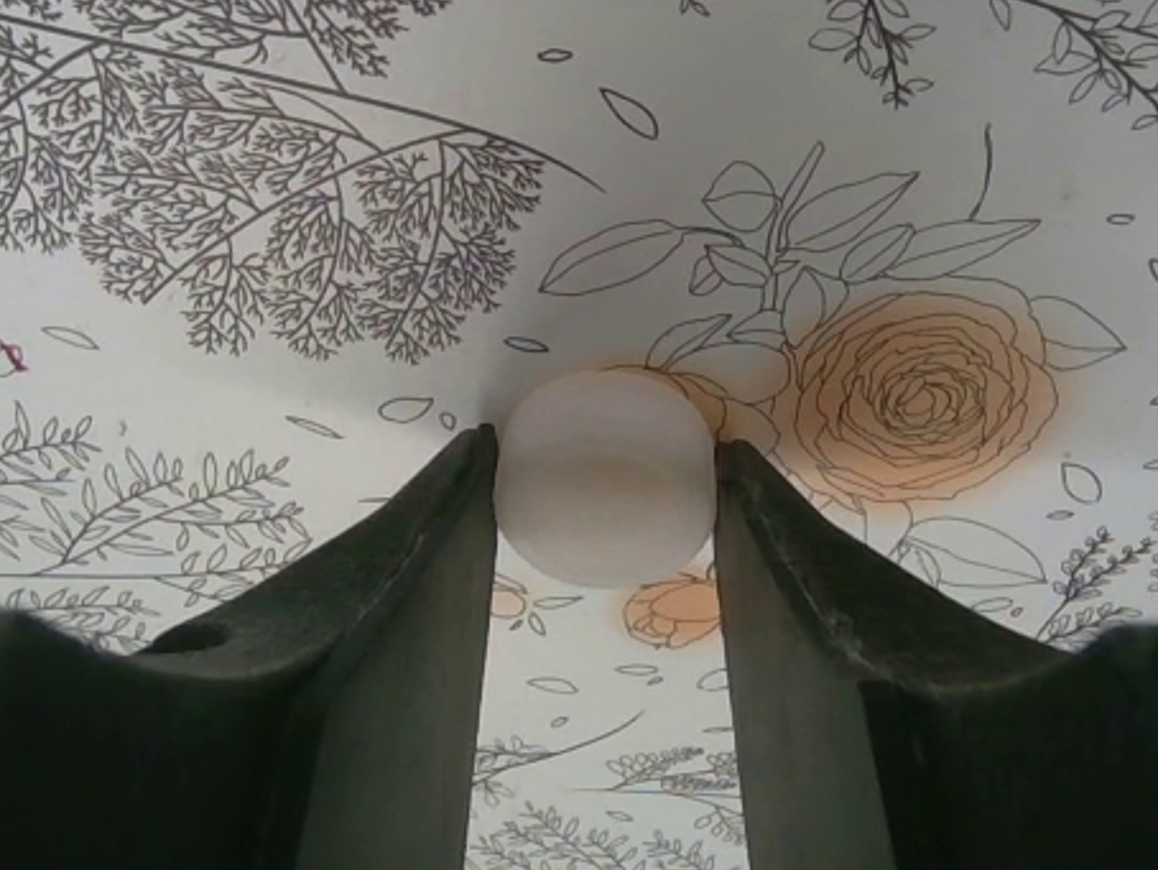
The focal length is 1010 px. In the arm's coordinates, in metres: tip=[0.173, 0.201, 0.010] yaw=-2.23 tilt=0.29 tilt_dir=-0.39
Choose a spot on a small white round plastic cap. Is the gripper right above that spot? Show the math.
Small white round plastic cap: at (603, 498)
Going straight down, the gripper lands at: (605, 459)
Error right in the picture ≈ 0.000 m
Error up in the picture ≈ 0.003 m
Picture right, in the arm's axes = (cos(yaw), sin(yaw)) = (cos(-2.23), sin(-2.23)) = (-0.612, -0.790)
Picture up, in the arm's axes = (-sin(yaw), cos(yaw)) = (0.790, -0.612)
Move = error right · picture right + error up · picture up = 0.000 · (-0.612, -0.790) + 0.003 · (0.790, -0.612) = (0.002, -0.002) m
New position = tip + move = (0.173, 0.201) + (0.002, -0.002) = (0.175, 0.199) m
Length of the move = √(0.002² + (-0.002)²) = 0.003 m
Lined up (within 0.02 m)? 0.003 < 0.02, so yes
